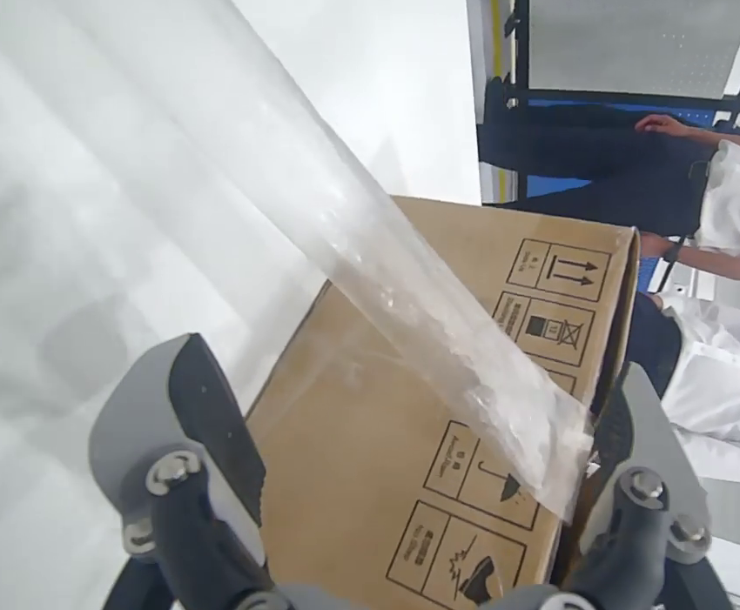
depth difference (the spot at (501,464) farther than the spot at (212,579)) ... 10.5 centimeters
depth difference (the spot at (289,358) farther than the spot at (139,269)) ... 7.1 centimeters
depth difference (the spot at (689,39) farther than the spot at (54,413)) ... 155.2 centimeters
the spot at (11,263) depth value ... 13.2 centimeters
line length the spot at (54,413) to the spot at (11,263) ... 5.2 centimeters
